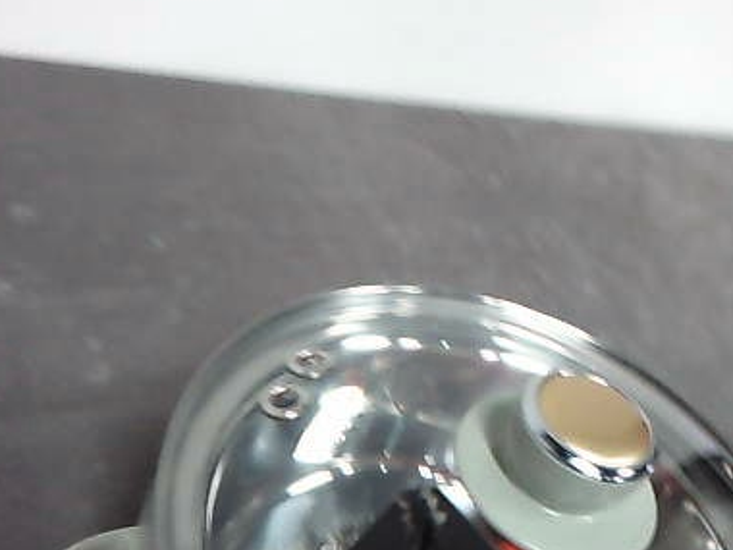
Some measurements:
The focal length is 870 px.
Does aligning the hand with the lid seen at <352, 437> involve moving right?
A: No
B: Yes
A
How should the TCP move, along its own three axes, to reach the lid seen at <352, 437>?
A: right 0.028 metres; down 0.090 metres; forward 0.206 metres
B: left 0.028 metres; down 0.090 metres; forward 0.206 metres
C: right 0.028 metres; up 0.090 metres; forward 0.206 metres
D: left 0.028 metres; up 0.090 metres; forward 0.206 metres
B
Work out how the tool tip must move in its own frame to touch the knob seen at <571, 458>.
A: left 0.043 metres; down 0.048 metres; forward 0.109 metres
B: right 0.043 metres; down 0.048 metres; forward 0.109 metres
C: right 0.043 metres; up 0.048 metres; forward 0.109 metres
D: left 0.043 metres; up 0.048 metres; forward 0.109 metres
B
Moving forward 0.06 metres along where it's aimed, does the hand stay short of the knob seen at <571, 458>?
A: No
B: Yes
B
